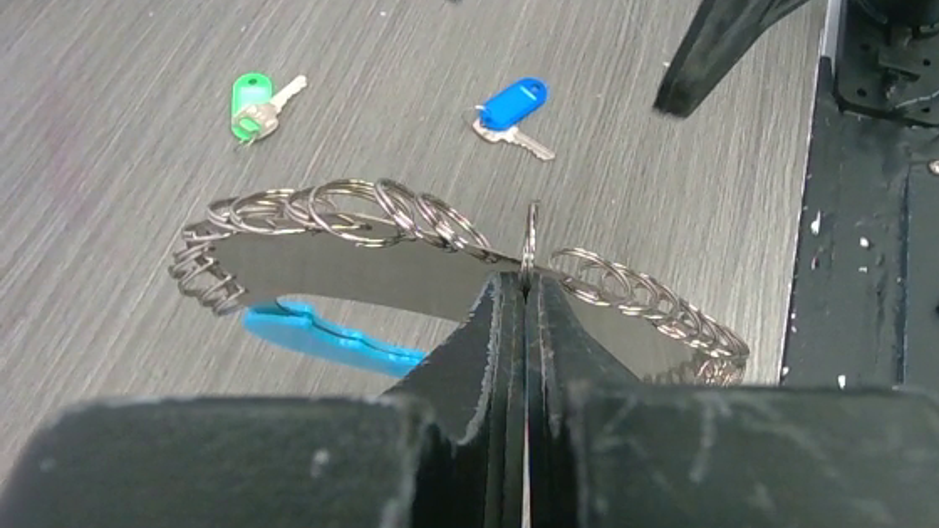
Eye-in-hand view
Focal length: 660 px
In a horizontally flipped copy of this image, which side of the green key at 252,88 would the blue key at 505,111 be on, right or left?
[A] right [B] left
[B] left
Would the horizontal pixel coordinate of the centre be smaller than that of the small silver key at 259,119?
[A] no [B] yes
[A] no
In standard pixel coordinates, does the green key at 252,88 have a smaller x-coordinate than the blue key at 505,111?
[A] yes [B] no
[A] yes
